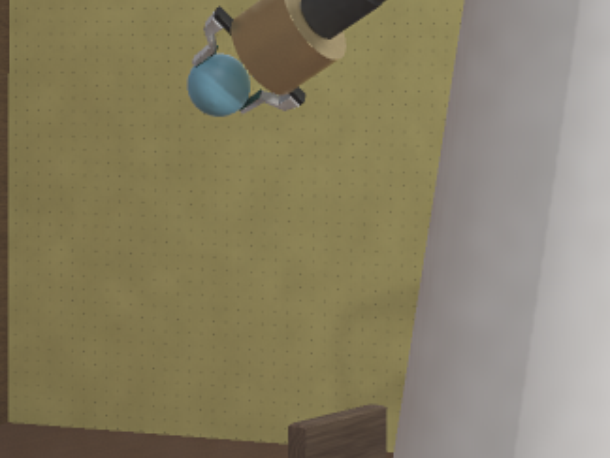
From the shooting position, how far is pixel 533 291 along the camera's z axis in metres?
0.324

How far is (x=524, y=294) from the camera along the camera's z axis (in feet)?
1.066

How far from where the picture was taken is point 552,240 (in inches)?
12.79

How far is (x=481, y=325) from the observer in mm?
329

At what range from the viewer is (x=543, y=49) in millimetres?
335

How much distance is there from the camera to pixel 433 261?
348 mm

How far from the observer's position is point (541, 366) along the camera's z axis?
0.321 metres

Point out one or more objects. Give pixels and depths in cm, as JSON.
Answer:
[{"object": "ball", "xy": [219, 85], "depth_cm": 136.6}]
